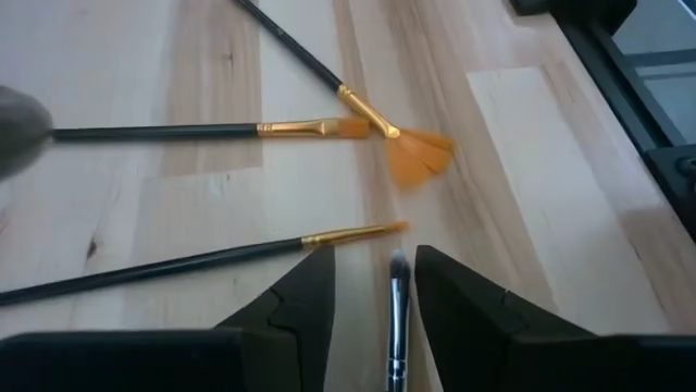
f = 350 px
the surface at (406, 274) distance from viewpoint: 11.1 centimetres.
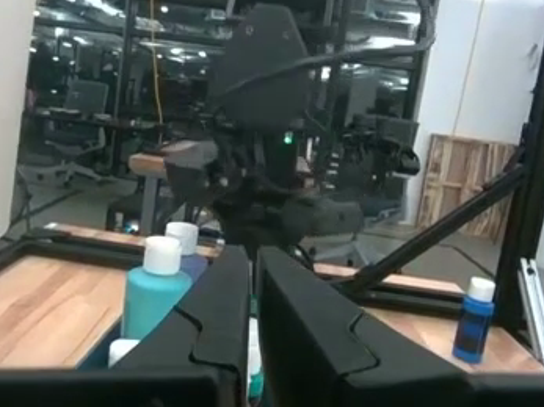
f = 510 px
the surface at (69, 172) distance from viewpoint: 365.2 centimetres.
